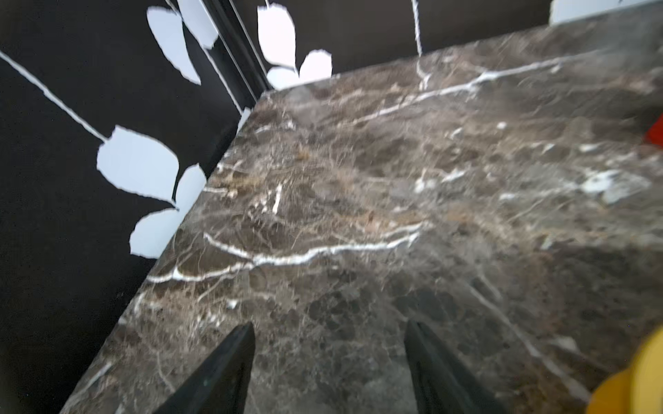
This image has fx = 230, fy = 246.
Question: Please compute the straight-line distance between pixel (459, 84) and pixel (300, 396). (in m) Just the number.
Answer: 0.327

Question: In this picture, how far from the camera is pixel (450, 29) in m? Just the number.
Answer: 0.329

Question: I want to know how far pixel (170, 173) is from pixel (450, 29). (in m) Just the number.
Answer: 0.423

